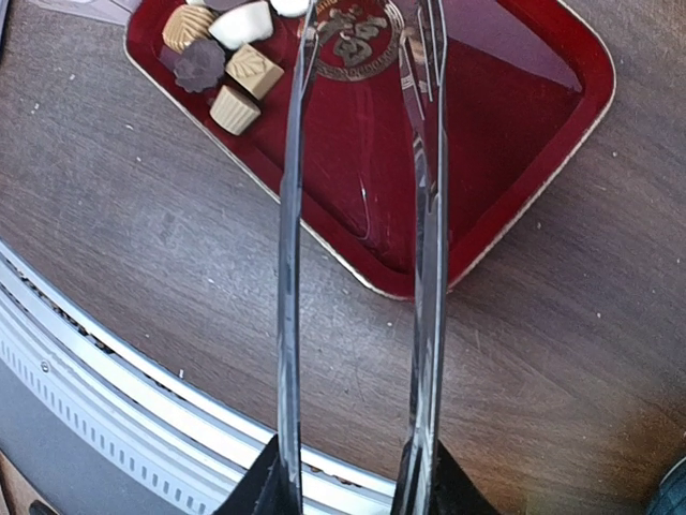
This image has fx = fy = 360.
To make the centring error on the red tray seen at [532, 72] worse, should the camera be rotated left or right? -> Left
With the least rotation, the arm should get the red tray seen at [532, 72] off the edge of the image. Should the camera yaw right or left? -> Left
